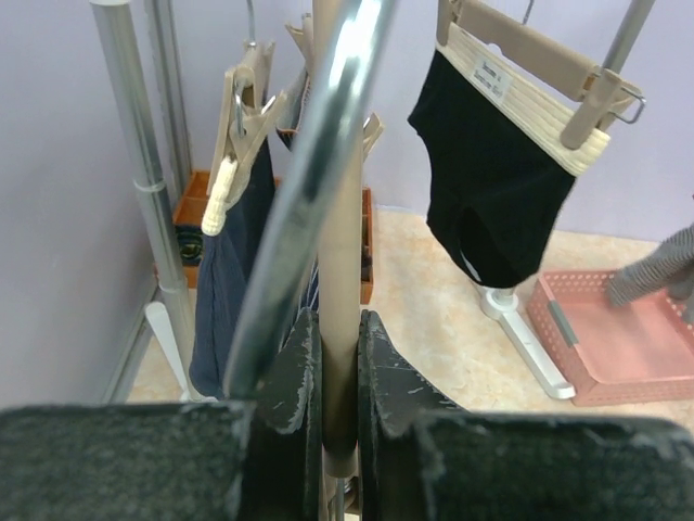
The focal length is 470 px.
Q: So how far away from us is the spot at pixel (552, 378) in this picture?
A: 27.3 in
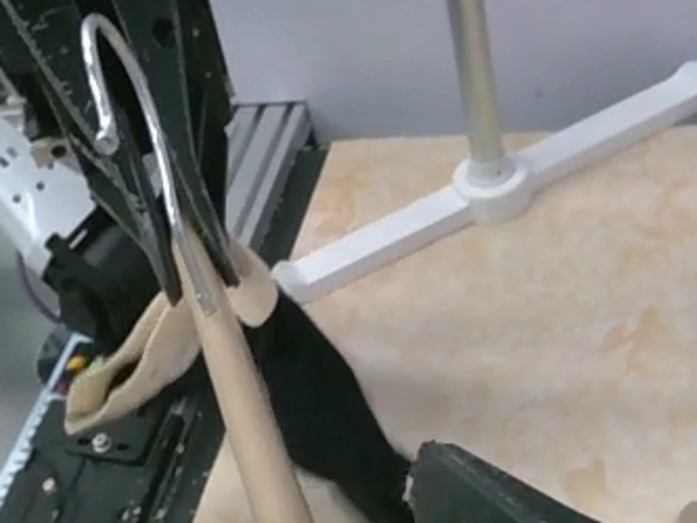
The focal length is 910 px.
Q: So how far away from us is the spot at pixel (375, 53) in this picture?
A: 32.7 in
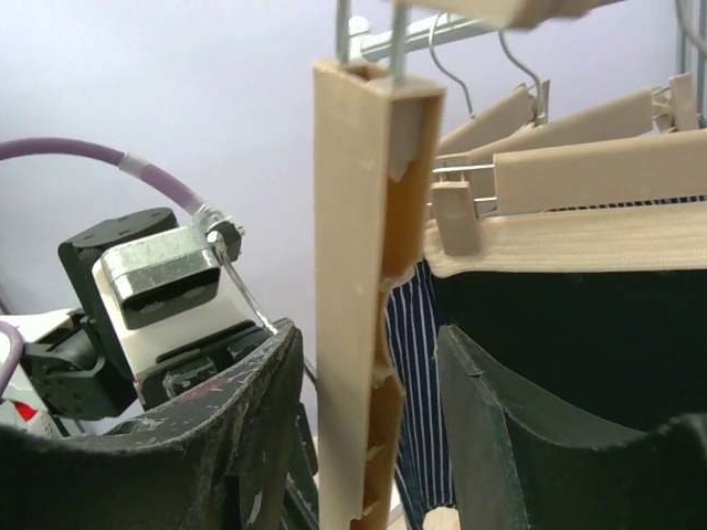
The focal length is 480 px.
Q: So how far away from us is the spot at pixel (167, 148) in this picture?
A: 25.3 in
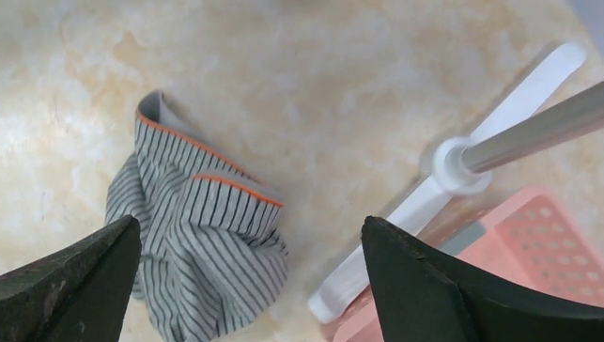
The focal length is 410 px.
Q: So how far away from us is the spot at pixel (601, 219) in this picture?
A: 16.8 in
